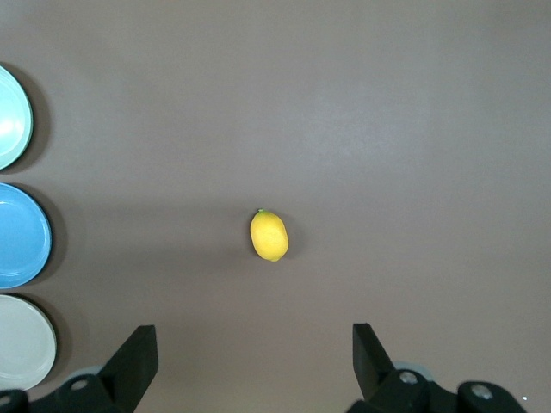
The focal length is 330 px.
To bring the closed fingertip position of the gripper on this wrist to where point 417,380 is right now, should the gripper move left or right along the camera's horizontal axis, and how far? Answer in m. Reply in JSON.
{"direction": "right", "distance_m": 0.054}

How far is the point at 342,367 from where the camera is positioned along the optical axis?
64.1cm

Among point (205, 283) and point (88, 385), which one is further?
point (205, 283)

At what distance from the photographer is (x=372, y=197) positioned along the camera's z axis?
1.961ft

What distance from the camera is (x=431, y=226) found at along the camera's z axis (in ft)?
1.97

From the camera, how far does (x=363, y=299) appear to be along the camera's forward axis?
622 millimetres

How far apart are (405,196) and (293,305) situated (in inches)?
11.36

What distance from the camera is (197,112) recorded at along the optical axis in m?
0.59

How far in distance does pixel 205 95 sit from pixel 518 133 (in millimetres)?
552

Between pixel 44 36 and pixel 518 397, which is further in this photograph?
pixel 518 397

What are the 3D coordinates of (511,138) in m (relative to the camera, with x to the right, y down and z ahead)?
(0.410, -0.122, 0.577)

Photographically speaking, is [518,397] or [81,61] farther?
[518,397]

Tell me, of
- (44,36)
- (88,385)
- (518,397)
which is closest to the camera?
(88,385)

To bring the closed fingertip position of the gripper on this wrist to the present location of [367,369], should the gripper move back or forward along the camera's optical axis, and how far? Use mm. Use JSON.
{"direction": "back", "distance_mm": 40}

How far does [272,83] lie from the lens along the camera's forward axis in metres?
0.58

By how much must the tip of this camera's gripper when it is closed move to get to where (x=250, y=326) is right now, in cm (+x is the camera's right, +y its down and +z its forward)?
(-4.2, 16.7, 47.1)

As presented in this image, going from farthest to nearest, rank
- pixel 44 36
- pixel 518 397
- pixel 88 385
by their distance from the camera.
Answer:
1. pixel 518 397
2. pixel 44 36
3. pixel 88 385

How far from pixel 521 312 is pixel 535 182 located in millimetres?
243

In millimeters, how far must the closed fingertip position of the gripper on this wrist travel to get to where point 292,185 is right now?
448

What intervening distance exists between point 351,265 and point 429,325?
190 mm

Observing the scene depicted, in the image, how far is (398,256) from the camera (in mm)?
610

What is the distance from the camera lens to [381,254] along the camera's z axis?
0.61m

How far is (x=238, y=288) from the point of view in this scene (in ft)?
2.06

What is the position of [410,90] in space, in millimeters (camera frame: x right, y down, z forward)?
(229, -203, 572)

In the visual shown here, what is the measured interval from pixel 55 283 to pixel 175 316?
0.783 feet

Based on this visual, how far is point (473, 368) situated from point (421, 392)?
67.9 cm

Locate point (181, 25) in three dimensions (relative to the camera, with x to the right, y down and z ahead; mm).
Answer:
(-166, -315, 569)
